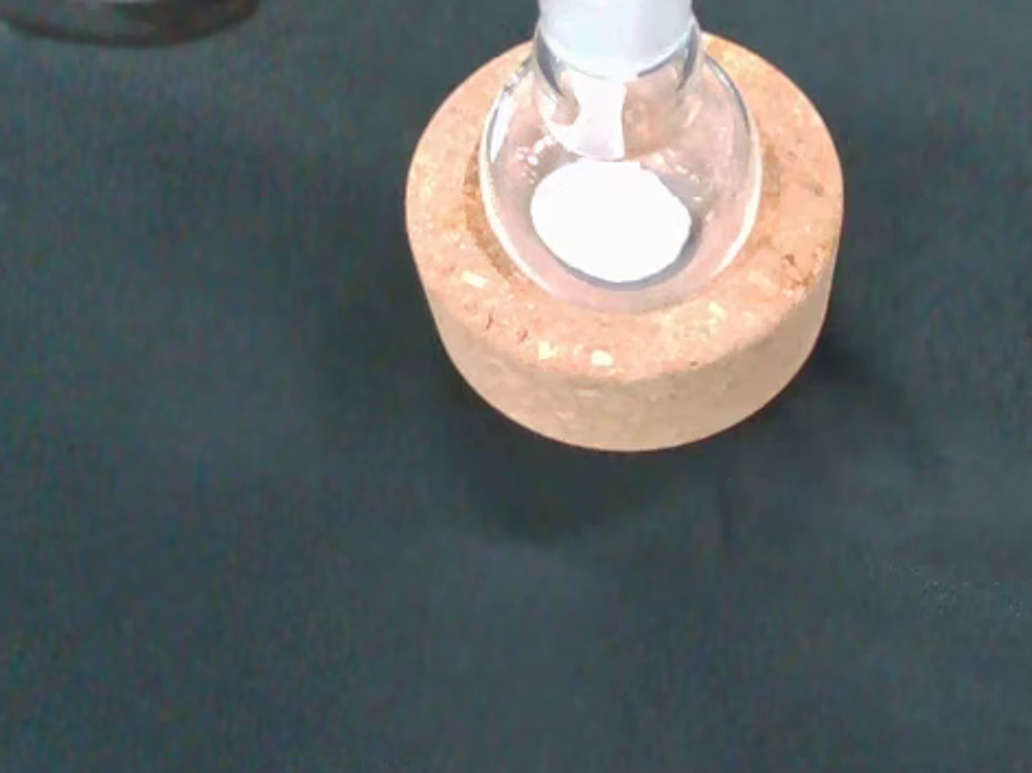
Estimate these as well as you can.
Planning a pinch grasp on the little white powder: how wide is it?
To grasp the little white powder, the gripper must open about 1.1 inches.

What's the camera depth reading for the small round-bottom flask?
The small round-bottom flask sits 8.7 inches from the camera.

What is the Euclidean distance between the little white powder at (612, 220) and the small round-bottom flask at (621, 158)?
Measured point to point, the little white powder and the small round-bottom flask are 0.5 inches apart.

